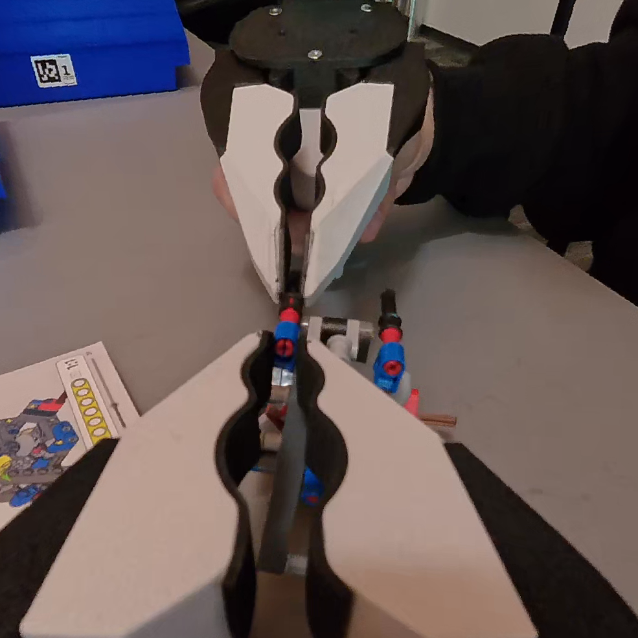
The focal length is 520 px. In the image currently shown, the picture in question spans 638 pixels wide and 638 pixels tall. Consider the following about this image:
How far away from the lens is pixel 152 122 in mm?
498

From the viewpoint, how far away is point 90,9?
574 millimetres

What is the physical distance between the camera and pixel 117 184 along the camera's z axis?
40.1 cm

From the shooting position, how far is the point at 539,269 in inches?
13.13

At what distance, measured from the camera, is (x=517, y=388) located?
0.827 ft

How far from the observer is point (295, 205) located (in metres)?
0.264

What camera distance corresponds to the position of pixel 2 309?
281 millimetres

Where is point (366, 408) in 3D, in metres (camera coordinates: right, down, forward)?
(0.009, 0.019, 0.104)

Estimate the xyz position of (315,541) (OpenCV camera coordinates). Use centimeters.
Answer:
(-0.1, 3.3, 7.2)

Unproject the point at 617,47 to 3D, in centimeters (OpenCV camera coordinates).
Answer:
(16.9, -14.9, 34.3)

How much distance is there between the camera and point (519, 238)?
0.362m

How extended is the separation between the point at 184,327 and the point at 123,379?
4.7 cm

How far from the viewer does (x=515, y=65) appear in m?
0.332
